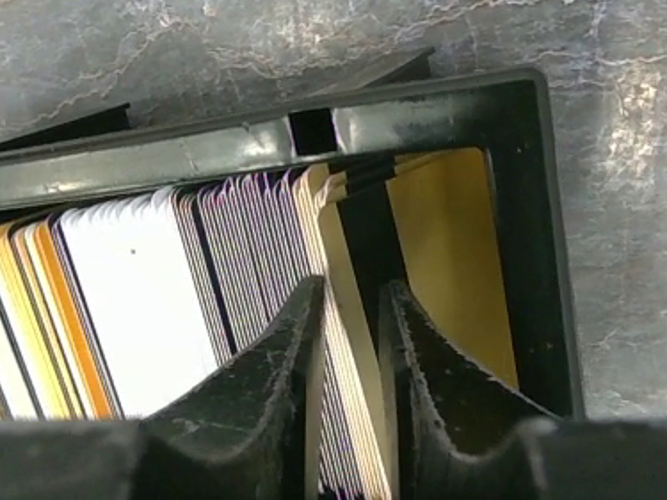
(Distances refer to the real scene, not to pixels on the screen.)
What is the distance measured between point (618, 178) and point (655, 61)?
30mm

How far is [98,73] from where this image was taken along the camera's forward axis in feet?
0.673

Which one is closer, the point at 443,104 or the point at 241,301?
the point at 443,104

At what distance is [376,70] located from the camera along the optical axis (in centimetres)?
16.2

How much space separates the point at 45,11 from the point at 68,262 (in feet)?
0.279

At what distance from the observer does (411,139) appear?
0.109 m

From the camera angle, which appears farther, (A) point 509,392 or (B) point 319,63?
(B) point 319,63

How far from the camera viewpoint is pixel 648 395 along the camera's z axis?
0.190 meters

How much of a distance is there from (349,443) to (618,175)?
9.3 centimetres

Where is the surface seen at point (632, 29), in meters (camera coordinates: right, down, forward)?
(0.070, -0.052, 0.158)

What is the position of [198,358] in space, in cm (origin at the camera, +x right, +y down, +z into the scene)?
(-3.2, 2.5, 16.8)

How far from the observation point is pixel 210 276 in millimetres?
157

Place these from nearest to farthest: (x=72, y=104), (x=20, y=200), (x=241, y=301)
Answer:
(x=20, y=200) → (x=241, y=301) → (x=72, y=104)

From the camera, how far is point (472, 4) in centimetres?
16.7

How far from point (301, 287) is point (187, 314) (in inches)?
1.48

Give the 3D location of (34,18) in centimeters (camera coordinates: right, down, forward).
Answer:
(-8.8, -6.9, 20.5)

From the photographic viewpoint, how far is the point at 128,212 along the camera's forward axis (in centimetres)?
15.7

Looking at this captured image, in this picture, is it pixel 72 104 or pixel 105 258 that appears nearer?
pixel 105 258

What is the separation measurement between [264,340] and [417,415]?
0.115ft

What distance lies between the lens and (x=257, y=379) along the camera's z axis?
9.3 cm

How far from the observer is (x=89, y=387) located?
0.180 metres

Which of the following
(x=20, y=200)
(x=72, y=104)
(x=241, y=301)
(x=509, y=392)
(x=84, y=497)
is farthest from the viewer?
(x=72, y=104)

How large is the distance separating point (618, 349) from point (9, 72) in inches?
7.75
